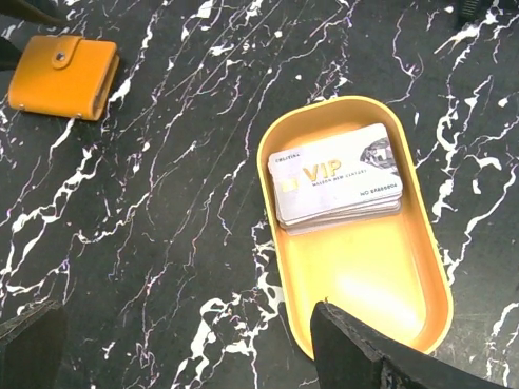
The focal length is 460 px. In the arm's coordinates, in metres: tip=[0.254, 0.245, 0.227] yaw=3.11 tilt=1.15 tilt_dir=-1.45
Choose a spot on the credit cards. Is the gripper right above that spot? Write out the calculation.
Credit cards: pixel (338, 174)
Where the gripper would land: (289, 346)
Error right in the picture ≈ 0.046 m
Error up in the picture ≈ 0.119 m
Picture right, in the arm's axes = (cos(yaw), sin(yaw)) = (cos(3.11), sin(3.11)) = (-1.000, 0.032)
Picture up, in the arm's axes = (-sin(yaw), cos(yaw)) = (-0.032, -1.000)
Move = error right × picture right + error up × picture up = 0.046 × (-1.000, 0.032) + 0.119 × (-0.032, -1.000) = (-0.050, -0.118) m
Target = tip + move = (0.254, 0.245) + (-0.050, -0.118) = (0.204, 0.127) m
Distance to move = √((-0.050)² + (-0.118)²) = 0.128 m
Lined up (within 0.02 m)? 0.128 ≥ 0.02, so no
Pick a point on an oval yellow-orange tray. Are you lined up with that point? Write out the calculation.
Oval yellow-orange tray: pixel (436, 265)
Where the gripper would land: (289, 346)
Error right in the picture ≈ 0.102 m
Error up in the picture ≈ 0.046 m
Picture right, in the arm's axes = (cos(yaw), sin(yaw)) = (cos(3.11), sin(3.11)) = (-1.000, 0.032)
Picture up, in the arm's axes = (-sin(yaw), cos(yaw)) = (-0.032, -1.000)
Move = error right × picture right + error up × picture up = 0.102 × (-1.000, 0.032) + 0.046 × (-0.032, -1.000) = (-0.103, -0.043) m
Target = tip + move = (0.254, 0.245) + (-0.103, -0.043) = (0.151, 0.202) m
Distance to move = √((-0.103)² + (-0.043)²) = 0.112 m
Lined up (within 0.02 m)? 0.112 ≥ 0.02, so no
